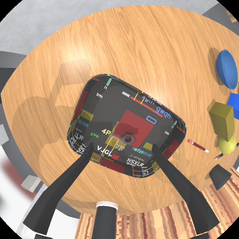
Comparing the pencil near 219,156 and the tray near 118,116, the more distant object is the pencil.
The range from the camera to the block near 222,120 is 11.7 centimeters.
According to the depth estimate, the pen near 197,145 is 17.6 centimeters from the camera.
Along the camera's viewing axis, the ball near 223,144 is 14.6 centimeters out.
